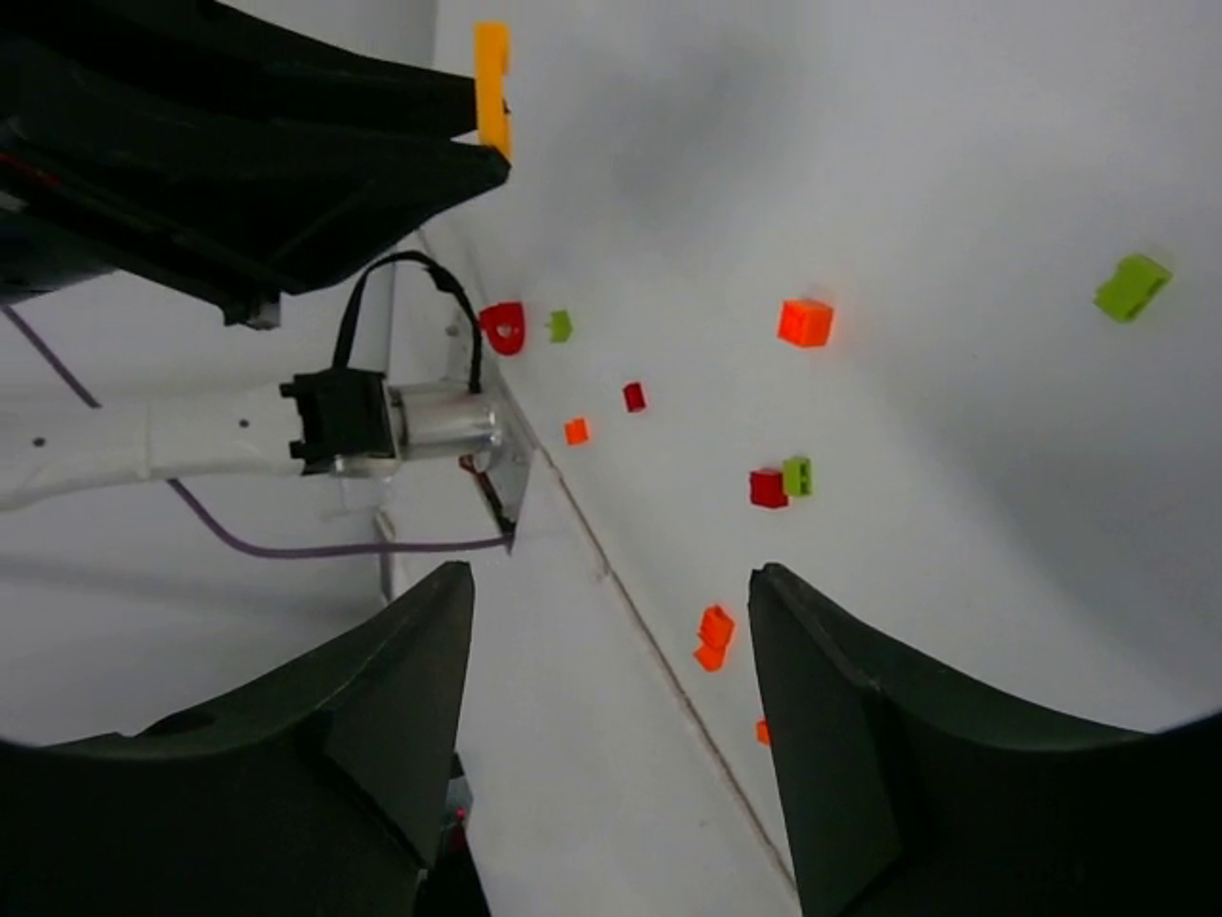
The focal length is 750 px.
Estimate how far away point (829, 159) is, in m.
0.30
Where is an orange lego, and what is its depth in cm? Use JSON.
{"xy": [804, 316], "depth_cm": 30.3}
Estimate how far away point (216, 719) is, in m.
0.07
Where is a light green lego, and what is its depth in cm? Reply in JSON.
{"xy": [1138, 277], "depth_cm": 20.2}
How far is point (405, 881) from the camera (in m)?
0.10
